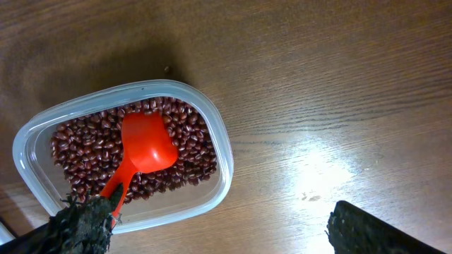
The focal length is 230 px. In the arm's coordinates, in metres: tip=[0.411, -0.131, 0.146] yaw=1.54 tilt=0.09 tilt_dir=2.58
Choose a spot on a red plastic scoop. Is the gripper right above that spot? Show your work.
Red plastic scoop: pixel (150, 156)
Where the gripper would land: (219, 136)
Gap right in the image ≈ -0.055 m
Gap up in the image ≈ -0.021 m
Image right, in the arm's axes = (cos(yaw), sin(yaw)) = (cos(1.54), sin(1.54)) = (0.031, 1.000)
Image up, in the arm's axes = (-sin(yaw), cos(yaw)) = (-1.000, 0.031)
Move = gap right × image right + gap up × image up = -0.055 × (0.031, 1.000) + (-0.021) × (-1.000, 0.031) = (0.019, -0.056) m
Target = tip + move = (0.411, -0.131) + (0.019, -0.056) = (0.430, -0.187) m
Length of the move = √(0.019² + (-0.056)²) = 0.059 m
Lined up (within 0.02 m)? 0.059 ≥ 0.02, so no
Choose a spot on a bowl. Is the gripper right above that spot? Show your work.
Bowl: pixel (171, 207)
Where the gripper would land: (219, 136)
Gap right in the image ≈ -0.042 m
Gap up in the image ≈ -0.073 m
Image right, in the arm's axes = (cos(yaw), sin(yaw)) = (cos(1.54), sin(1.54)) = (0.031, 1.000)
Image up, in the arm's axes = (-sin(yaw), cos(yaw)) = (-1.000, 0.031)
Move = gap right × image right + gap up × image up = -0.042 × (0.031, 1.000) + (-0.073) × (-1.000, 0.031) = (0.072, -0.044) m
Target = tip + move = (0.411, -0.131) + (0.072, -0.044) = (0.483, -0.175) m
Length of the move = √(0.072² + (-0.044)²) = 0.084 m
Lined up (within 0.02 m)? 0.084 ≥ 0.02, so no
